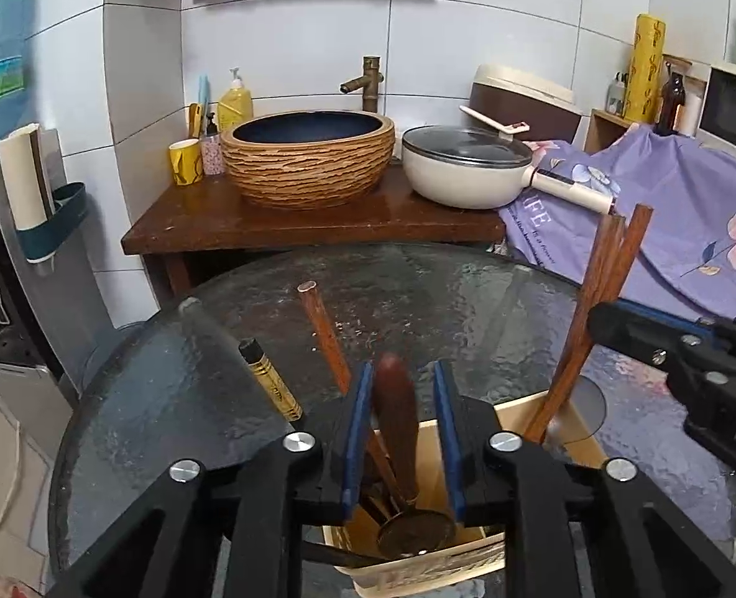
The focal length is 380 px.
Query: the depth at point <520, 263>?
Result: about 60.0 cm
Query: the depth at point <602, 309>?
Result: about 13.2 cm
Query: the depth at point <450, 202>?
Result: about 73.2 cm
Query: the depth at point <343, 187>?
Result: about 71.4 cm
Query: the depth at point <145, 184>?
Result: about 76.2 cm
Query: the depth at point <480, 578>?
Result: about 23.4 cm
